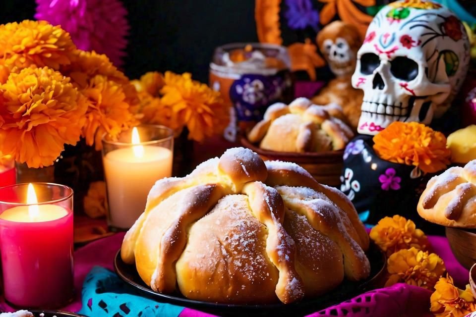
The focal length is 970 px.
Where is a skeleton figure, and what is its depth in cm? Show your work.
Pixel: (342, 67)
Opposite edges: (337, 21), (354, 129)
Size in pixels = √((354 − 337)² + (129 − 21)²) = 109 px
Physical size ≈ 13.9 cm
Depth = focal length × physical size ÷ size in pixels = 970 × 13.9 ÷ 109 = 123.7 cm
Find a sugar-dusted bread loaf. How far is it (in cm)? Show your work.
Pixel: (246, 233)
Opposite edges: (127, 233), (367, 235)
Size in pixels = √((367 − 127)² + (235 − 233)²) = 240 px
Physical size ≈ 19.8 cm
Depth = focal length × physical size ÷ size in pixels = 970 × 19.8 ÷ 240 = 80.0 cm
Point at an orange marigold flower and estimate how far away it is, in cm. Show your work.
Pixel: (413, 146)
Opposite edges: (374, 136), (449, 155)
Size in pixels = √((449 − 374)² + (155 − 136)²) = 77 px
Physical size ≈ 7.8 cm
Depth = focal length × physical size ÷ size in pixels = 970 × 7.8 ÷ 77 = 98.3 cm
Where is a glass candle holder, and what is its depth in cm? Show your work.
Pixel: (135, 170)
Opposite edges: (112, 229), (152, 126)
Size in pixels = √((152 − 112)² + (229 − 126)²) = 110 px
Physical size ≈ 11.5 cm
Depth = focal length × physical size ÷ size in pixels = 970 × 11.5 ÷ 110 = 101.4 cm
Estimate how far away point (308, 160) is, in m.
1.053
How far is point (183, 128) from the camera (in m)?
1.134
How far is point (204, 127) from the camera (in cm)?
114.0
